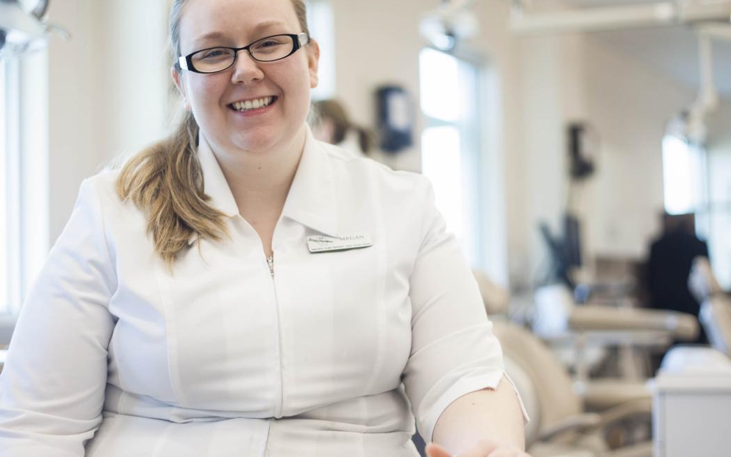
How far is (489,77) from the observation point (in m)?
6.41

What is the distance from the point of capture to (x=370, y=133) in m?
4.73

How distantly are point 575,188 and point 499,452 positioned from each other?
20.8 feet

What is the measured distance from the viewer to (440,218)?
1337 millimetres

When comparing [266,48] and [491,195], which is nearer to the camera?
[266,48]

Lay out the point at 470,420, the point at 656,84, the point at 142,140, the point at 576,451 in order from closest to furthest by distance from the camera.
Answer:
the point at 470,420, the point at 576,451, the point at 142,140, the point at 656,84

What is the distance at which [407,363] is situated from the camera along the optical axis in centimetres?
127

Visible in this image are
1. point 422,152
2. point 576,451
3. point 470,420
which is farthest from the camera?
point 422,152

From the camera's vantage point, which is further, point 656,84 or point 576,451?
point 656,84

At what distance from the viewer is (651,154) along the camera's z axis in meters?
8.91

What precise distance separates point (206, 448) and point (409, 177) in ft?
1.60

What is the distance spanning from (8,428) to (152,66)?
241cm

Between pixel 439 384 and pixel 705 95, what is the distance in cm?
486

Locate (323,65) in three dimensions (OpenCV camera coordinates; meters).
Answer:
(-0.22, -0.85, 4.77)

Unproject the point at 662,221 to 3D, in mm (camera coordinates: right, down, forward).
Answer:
(2747, -64, 8482)

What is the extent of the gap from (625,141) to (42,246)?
249 inches

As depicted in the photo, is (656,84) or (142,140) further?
(656,84)

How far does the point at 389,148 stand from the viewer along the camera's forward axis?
5.14m

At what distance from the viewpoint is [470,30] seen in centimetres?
325

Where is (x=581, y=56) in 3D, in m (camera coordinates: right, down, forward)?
(1.68, -1.34, 7.17)

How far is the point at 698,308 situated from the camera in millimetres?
7254

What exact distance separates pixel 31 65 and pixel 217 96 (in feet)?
6.98

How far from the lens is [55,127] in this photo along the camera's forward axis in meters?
3.16
